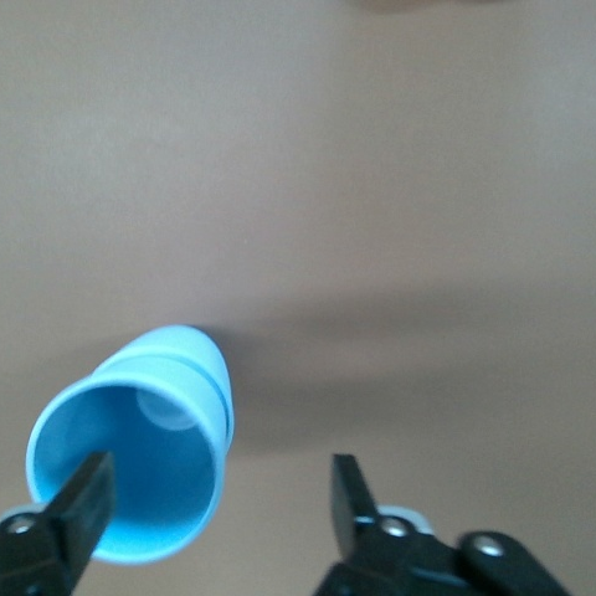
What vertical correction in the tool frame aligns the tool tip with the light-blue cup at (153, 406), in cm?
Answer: Down by 3.0 centimetres
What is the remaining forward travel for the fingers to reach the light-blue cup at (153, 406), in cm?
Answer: 15.6 centimetres
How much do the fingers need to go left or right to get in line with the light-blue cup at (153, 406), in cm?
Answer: Left by 5.8 centimetres
